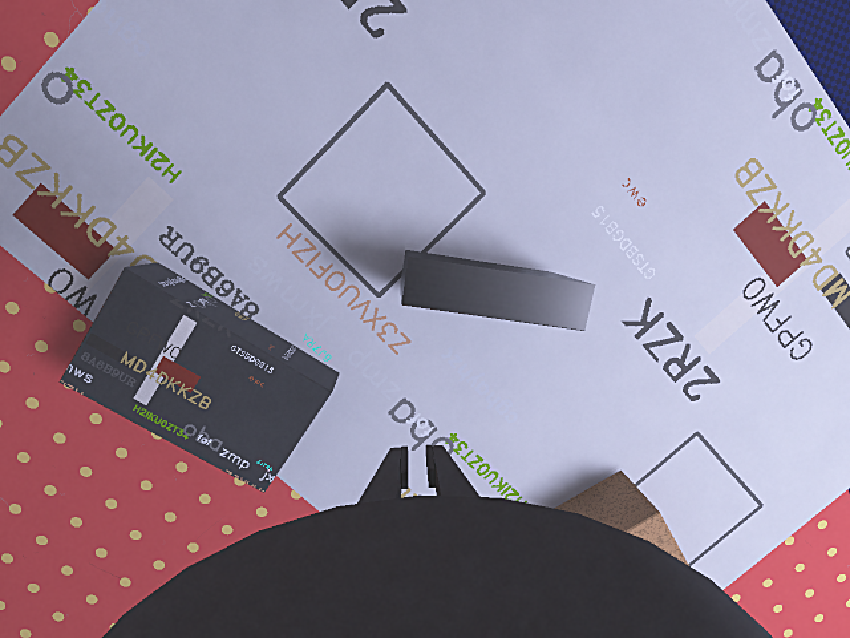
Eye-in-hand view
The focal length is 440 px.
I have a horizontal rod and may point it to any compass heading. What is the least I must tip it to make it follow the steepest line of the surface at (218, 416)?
0 degrees
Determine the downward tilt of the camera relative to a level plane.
78 degrees
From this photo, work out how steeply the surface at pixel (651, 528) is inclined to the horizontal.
1 degree
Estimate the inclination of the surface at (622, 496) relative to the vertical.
0 degrees
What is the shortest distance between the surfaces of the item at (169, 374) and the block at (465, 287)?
2.8 inches
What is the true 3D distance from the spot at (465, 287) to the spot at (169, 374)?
6.9 inches
